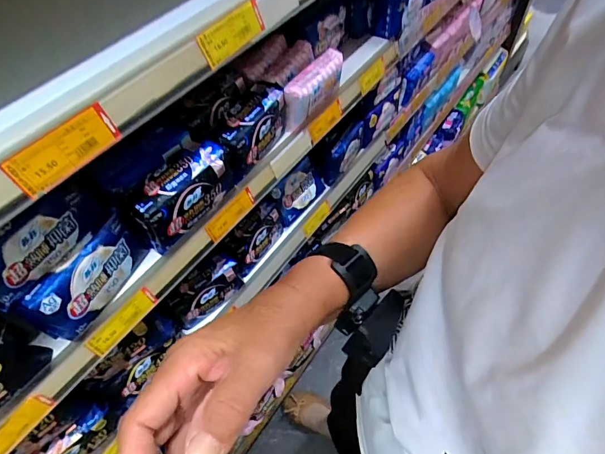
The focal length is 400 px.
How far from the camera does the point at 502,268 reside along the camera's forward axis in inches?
8.78

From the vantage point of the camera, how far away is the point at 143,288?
54.4 cm

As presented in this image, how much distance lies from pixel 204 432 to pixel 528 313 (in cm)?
17.8

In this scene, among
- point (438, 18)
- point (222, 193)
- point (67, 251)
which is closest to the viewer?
point (67, 251)

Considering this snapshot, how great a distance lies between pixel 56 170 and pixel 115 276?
18.7 cm

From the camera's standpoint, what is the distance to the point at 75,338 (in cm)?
48.8

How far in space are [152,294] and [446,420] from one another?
40.7 centimetres

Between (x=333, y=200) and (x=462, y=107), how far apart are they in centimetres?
93.5

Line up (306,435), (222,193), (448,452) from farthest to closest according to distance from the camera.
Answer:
(306,435)
(222,193)
(448,452)

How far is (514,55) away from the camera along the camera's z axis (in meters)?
1.860

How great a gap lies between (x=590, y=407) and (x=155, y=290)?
19.99 inches

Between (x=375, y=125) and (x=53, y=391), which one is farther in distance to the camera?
(x=375, y=125)

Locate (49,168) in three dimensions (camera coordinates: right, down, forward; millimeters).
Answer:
(-226, -52, 360)

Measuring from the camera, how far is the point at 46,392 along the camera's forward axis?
1.579 ft

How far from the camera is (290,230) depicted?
2.788 ft

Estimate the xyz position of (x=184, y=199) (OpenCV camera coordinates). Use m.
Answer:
(-0.154, -0.036, 0.526)

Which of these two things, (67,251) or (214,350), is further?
(67,251)

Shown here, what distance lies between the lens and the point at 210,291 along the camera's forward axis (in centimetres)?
71.1

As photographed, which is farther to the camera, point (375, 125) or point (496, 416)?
point (375, 125)

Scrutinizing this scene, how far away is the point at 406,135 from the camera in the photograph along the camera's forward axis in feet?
3.853

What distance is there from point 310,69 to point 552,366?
56.7 centimetres

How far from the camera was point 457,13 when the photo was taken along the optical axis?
106.8 centimetres

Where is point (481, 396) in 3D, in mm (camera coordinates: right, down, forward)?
(106, 100, 235)
